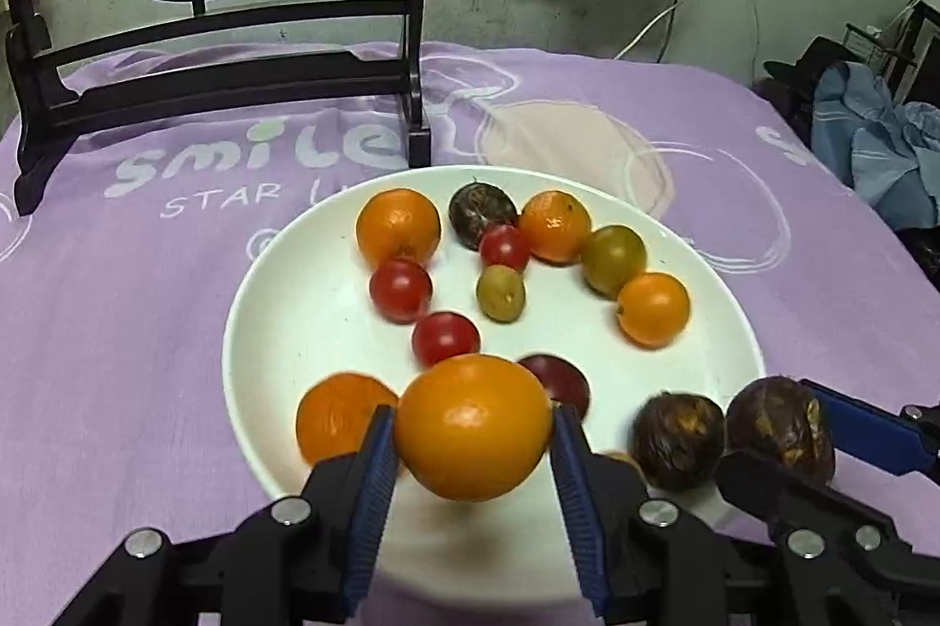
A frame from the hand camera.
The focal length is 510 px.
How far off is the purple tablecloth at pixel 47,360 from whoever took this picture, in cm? ~19.9 centimetres.
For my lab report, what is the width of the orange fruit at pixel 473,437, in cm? ~3.5 centimetres.
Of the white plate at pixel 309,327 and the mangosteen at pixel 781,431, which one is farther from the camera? The white plate.
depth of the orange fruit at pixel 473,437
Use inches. ~3.9 inches.
